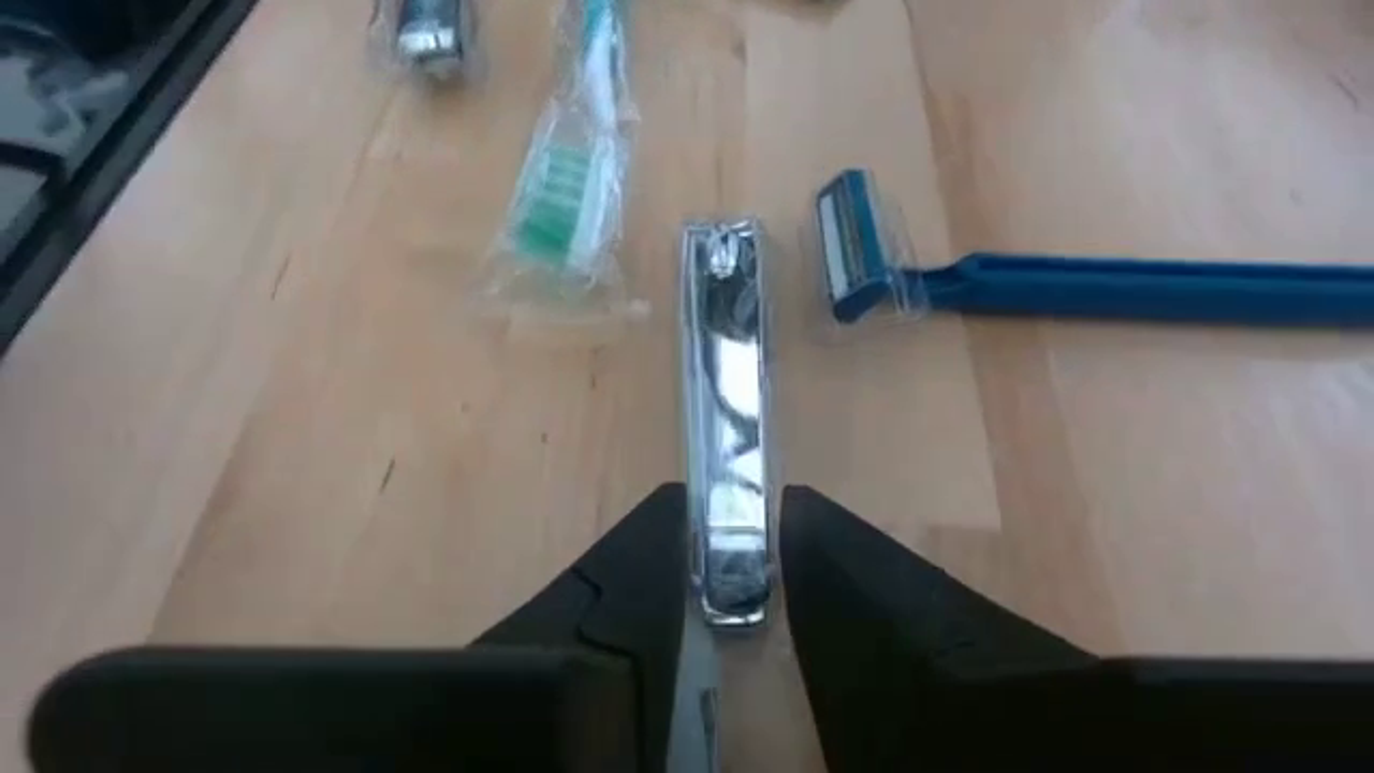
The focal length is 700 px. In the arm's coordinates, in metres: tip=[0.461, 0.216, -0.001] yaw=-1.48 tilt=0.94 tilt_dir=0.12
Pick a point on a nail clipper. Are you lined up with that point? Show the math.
Nail clipper: pixel (724, 439)
Going straight down, the gripper lands at: (747, 510)
Error right in the picture ≈ -0.003 m
Error up in the picture ≈ 0.013 m
Picture right, in the arm's axes = (cos(yaw), sin(yaw)) = (cos(-1.48), sin(-1.48)) = (0.091, -0.996)
Picture up, in the arm's axes = (-sin(yaw), cos(yaw)) = (0.996, 0.091)
Move = error right · picture right + error up · picture up = -0.003 · (0.091, -0.996) + 0.013 · (0.996, 0.091) = (0.013, 0.004) m
Goal = tip + move = (0.461, 0.216) + (0.013, 0.004) = (0.474, 0.220) m
Distance to move = √(0.013² + 0.004²) = 0.014 m
Lined up (within 0.02 m)? 0.014 < 0.02, so yes
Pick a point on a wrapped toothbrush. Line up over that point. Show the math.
Wrapped toothbrush: pixel (563, 196)
Going straight down, the gripper lands at: (747, 510)
Error right in the picture ≈ -0.034 m
Error up in the picture ≈ 0.068 m
Picture right, in the arm's axes = (cos(yaw), sin(yaw)) = (cos(-1.48), sin(-1.48)) = (0.091, -0.996)
Picture up, in the arm's axes = (-sin(yaw), cos(yaw)) = (0.996, 0.091)
Move = error right · picture right + error up · picture up = -0.034 · (0.091, -0.996) + 0.068 · (0.996, 0.091) = (0.065, 0.040) m
Goal = tip + move = (0.461, 0.216) + (0.065, 0.040) = (0.526, 0.256) m
Distance to move = √(0.065² + 0.040²) = 0.076 m
Lined up already (within 0.02 m)? 0.076 ≥ 0.02, so no
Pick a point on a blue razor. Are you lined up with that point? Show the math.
Blue razor: pixel (1074, 284)
Going straight down, the gripper lands at: (747, 510)
Error right in the picture ≈ 0.067 m
Error up in the picture ≈ 0.047 m
Picture right, in the arm's axes = (cos(yaw), sin(yaw)) = (cos(-1.48), sin(-1.48)) = (0.091, -0.996)
Picture up, in the arm's axes = (-sin(yaw), cos(yaw)) = (0.996, 0.091)
Move = error right · picture right + error up · picture up = 0.067 · (0.091, -0.996) + 0.047 · (0.996, 0.091) = (0.053, -0.062) m
Goal = tip + move = (0.461, 0.216) + (0.053, -0.062) = (0.514, 0.154) m
Distance to move = √(0.053² + (-0.062)²) = 0.082 m
Lined up (within 0.02 m)? 0.082 ≥ 0.02, so no
